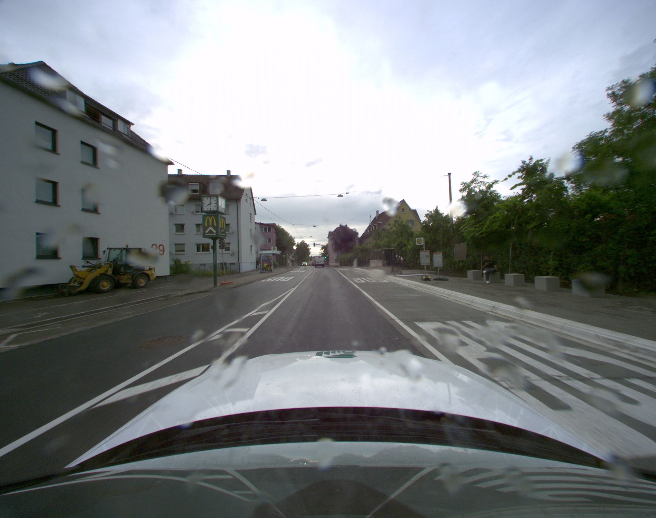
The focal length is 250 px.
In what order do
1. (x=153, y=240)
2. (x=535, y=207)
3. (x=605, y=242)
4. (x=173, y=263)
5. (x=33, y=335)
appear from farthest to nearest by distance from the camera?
1. (x=173, y=263)
2. (x=153, y=240)
3. (x=535, y=207)
4. (x=605, y=242)
5. (x=33, y=335)

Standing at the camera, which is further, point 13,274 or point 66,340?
point 13,274

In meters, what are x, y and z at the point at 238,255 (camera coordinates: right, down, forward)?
(-12.80, -0.27, 33.42)

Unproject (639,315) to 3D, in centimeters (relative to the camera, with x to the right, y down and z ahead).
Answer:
(669, 124, 536)

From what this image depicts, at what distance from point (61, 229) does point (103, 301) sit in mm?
6037

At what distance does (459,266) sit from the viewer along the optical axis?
18521 mm

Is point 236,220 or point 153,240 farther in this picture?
point 236,220

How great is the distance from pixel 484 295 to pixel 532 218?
6774mm

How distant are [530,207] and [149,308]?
16366mm

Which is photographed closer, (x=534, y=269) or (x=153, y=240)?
(x=534, y=269)

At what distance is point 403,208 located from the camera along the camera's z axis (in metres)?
53.3

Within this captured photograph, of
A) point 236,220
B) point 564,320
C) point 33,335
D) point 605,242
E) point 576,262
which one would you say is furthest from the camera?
point 236,220

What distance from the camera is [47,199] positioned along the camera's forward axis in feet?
42.6

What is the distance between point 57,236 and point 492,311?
2060 centimetres

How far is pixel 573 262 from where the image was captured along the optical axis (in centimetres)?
981

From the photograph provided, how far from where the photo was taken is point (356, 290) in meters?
12.0

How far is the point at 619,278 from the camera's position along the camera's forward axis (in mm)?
7969

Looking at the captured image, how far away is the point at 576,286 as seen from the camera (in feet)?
26.0

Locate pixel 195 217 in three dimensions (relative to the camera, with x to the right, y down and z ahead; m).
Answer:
(-18.39, -5.32, 32.86)

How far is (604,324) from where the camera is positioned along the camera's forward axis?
4.84 m

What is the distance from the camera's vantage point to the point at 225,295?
1161 centimetres

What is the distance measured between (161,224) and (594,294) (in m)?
25.7

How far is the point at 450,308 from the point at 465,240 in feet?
41.9
